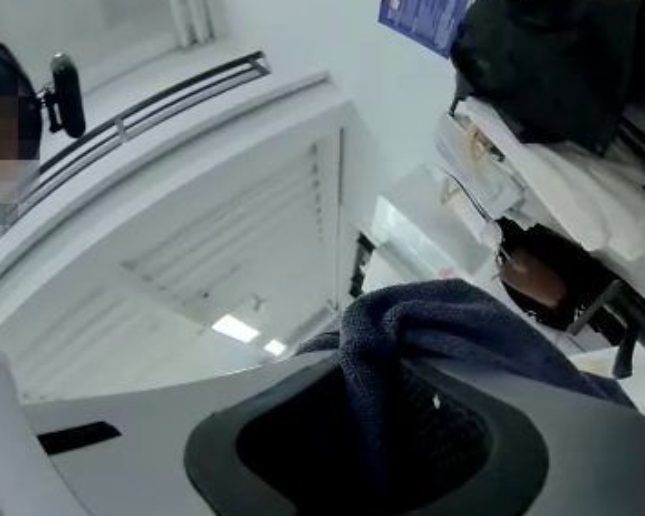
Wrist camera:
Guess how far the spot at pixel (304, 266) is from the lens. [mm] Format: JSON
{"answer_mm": 4004}
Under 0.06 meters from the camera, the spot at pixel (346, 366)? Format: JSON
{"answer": false}
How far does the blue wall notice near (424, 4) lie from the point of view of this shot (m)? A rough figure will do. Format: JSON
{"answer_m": 0.80}
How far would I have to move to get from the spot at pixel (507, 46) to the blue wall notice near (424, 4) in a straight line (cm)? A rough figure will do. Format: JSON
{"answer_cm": 66}
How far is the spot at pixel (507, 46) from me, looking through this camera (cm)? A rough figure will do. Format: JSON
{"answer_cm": 44}
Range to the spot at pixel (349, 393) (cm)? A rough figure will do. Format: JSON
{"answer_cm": 10}
